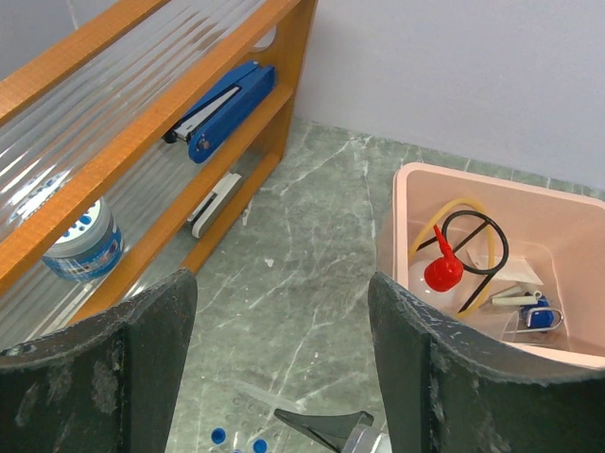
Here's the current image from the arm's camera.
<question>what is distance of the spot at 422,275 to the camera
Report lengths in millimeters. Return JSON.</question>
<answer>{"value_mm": 455}</answer>
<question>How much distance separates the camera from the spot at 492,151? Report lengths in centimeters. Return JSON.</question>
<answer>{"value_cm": 69.1}</answer>
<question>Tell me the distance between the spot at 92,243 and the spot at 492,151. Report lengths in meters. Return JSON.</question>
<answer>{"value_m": 0.632}</answer>
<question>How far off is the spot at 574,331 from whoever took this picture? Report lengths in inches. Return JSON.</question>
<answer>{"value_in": 20.6}</answer>
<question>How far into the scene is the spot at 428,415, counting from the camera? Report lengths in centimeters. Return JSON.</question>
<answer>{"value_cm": 8.0}</answer>
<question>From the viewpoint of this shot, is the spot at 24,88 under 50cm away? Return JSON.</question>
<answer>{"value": true}</answer>
